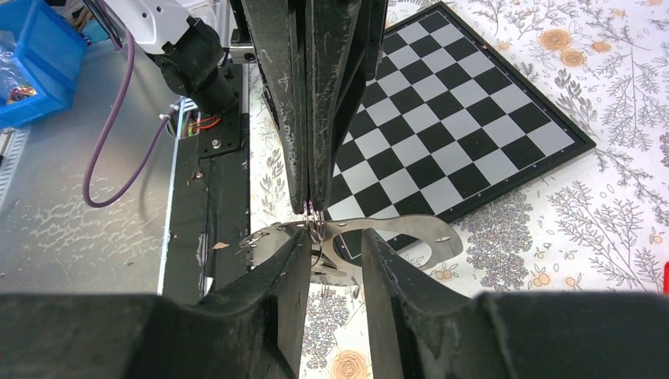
viewer distance to the point at column 120, row 117 ... 617 mm
camera-to-point at column 7, row 130 distance ... 679 mm
sensor-to-point at column 603, row 110 distance ... 413 mm
distance from the point at column 603, row 110 to the point at column 7, row 130 ... 1024 mm
the point at column 353, row 200 observed depth ... 416 mm
the point at column 182, row 171 depth ... 521 mm
the point at column 270, row 163 depth from viewpoint ... 493 mm
